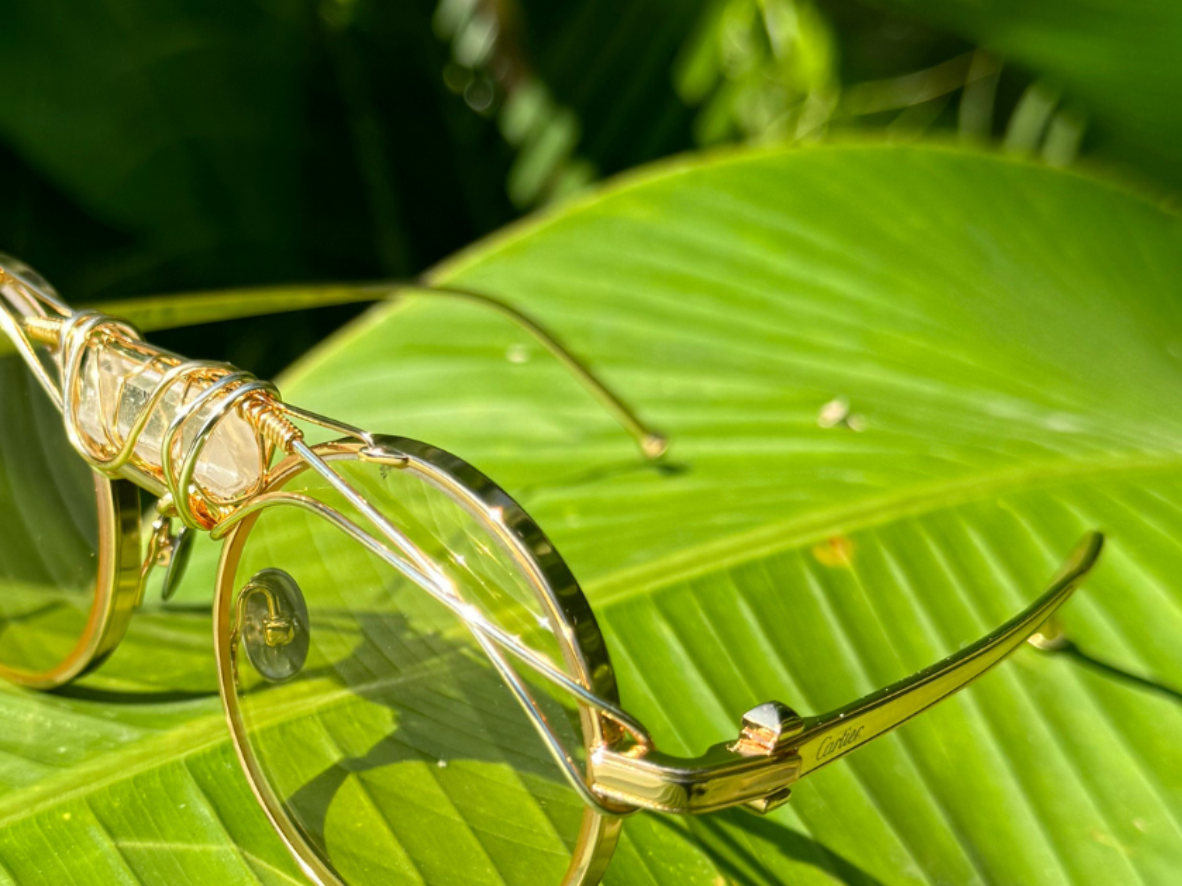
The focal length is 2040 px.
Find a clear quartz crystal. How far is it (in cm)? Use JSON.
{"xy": [127, 402], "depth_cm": 22.7}
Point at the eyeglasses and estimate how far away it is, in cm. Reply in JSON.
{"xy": [314, 603], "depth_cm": 21.8}
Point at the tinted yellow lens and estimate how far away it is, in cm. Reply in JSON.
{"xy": [407, 704], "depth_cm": 21.5}
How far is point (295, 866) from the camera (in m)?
0.224
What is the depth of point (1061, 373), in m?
0.322
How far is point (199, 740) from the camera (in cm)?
23.6
